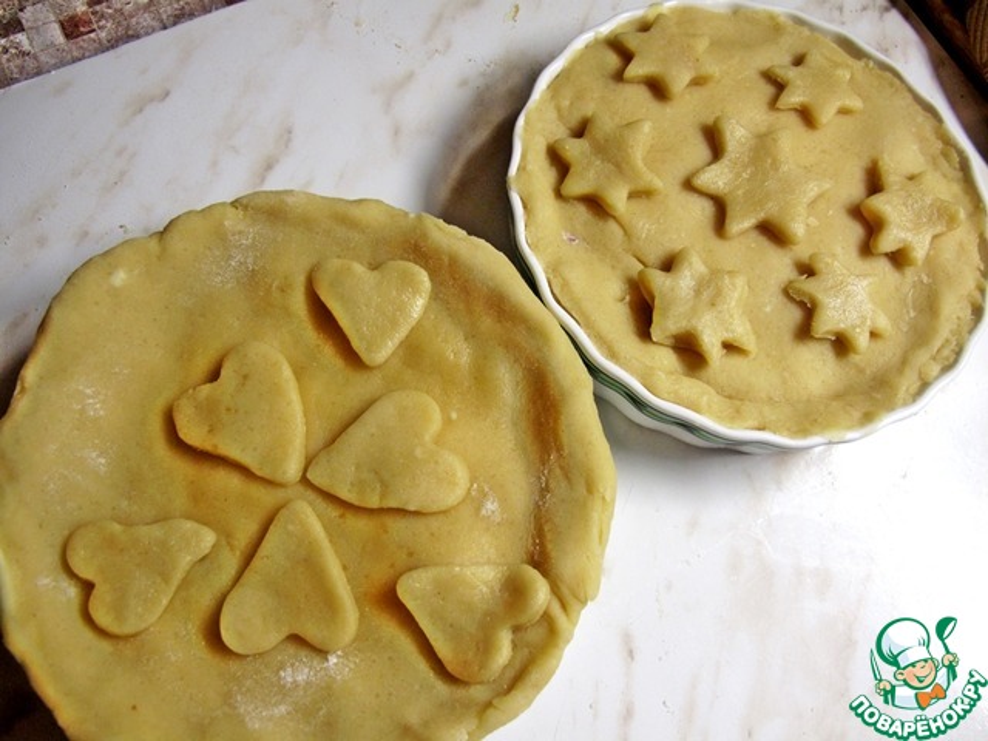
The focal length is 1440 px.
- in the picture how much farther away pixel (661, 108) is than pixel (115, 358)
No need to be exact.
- Roughly 10 centimeters
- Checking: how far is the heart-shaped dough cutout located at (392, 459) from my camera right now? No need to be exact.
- Roughly 62 centimeters
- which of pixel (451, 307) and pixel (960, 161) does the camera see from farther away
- Pixel (960, 161)
